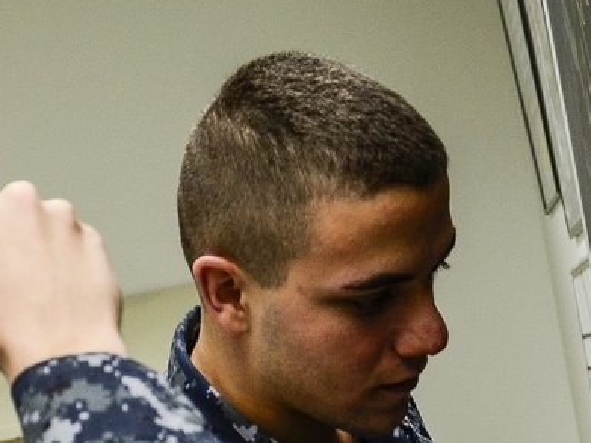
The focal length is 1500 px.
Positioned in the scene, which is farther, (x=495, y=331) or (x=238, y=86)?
(x=495, y=331)

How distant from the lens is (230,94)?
5.32 ft

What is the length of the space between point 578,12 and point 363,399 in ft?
1.54

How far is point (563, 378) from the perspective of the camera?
402cm

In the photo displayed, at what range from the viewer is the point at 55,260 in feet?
2.91

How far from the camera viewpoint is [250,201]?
1.49m

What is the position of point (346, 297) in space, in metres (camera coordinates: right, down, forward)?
(0.05, 0.07, 1.41)

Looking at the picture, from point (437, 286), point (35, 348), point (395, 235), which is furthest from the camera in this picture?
point (437, 286)

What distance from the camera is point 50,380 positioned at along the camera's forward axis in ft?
2.70

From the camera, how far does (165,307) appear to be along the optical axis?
419 cm

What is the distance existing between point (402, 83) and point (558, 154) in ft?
3.82

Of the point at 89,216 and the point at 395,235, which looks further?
the point at 89,216

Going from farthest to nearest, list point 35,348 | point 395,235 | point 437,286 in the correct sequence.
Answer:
1. point 437,286
2. point 395,235
3. point 35,348

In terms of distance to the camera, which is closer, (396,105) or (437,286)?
(396,105)

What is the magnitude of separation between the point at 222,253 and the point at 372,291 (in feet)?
0.62

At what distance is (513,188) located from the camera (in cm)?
404

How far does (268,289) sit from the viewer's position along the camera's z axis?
1.46 m

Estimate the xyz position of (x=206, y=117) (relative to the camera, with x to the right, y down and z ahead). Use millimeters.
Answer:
(-99, -115, 1660)

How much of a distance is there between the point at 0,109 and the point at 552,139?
5.85ft

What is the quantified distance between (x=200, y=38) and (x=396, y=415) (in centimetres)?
285

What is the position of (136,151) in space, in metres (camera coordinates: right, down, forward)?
(-0.45, -0.19, 4.20)

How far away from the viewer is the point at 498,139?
13.3ft

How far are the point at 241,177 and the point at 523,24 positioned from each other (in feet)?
5.78
